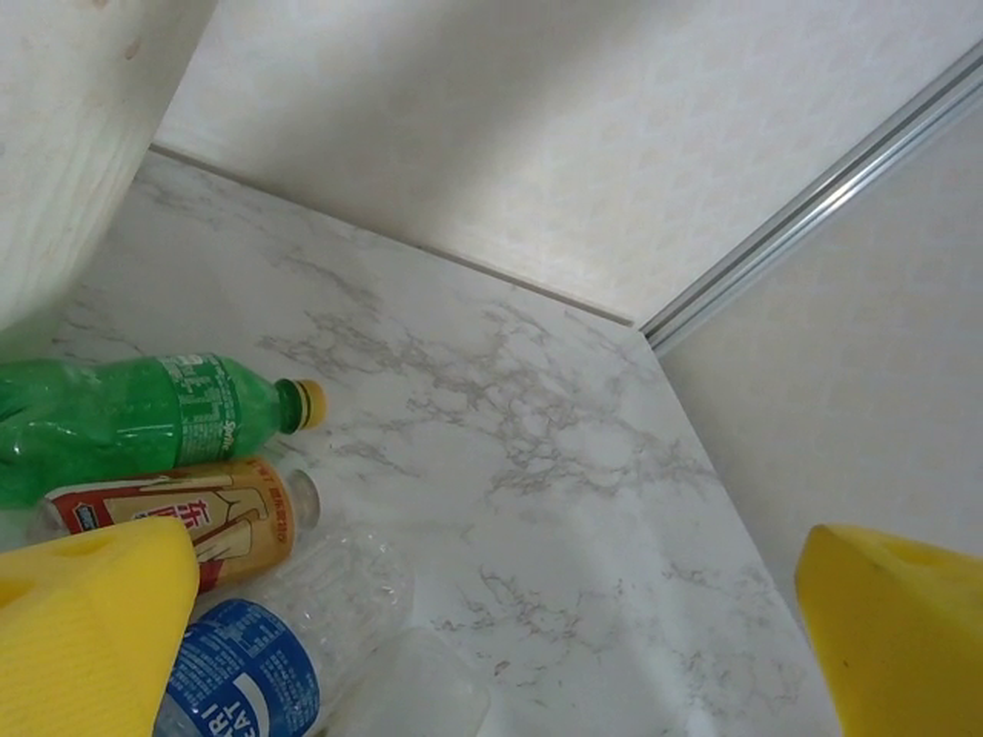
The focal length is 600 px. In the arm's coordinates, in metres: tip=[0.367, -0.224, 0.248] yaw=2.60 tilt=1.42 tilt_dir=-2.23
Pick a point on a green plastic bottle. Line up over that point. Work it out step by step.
Green plastic bottle: at (145, 415)
Spot straight below the gripper: below the image
Gap right in the image ≈ -0.062 m
Gap up in the image ≈ 0.130 m
Image right, in the arm's axes = (cos(yaw), sin(yaw)) = (cos(2.60), sin(2.60)) = (-0.857, 0.516)
Image up, in the arm's axes = (-sin(yaw), cos(yaw)) = (-0.516, -0.857)
Move = gap right × image right + gap up × image up = -0.062 × (-0.857, 0.516) + 0.130 × (-0.516, -0.857) = (-0.014, -0.143) m
Target = tip + move = (0.367, -0.224) + (-0.014, -0.143) = (0.353, -0.367) m
Length of the move = √((-0.014)² + (-0.143)²) = 0.144 m
Lined up already (within 0.02 m)? 0.144 ≥ 0.02, so no
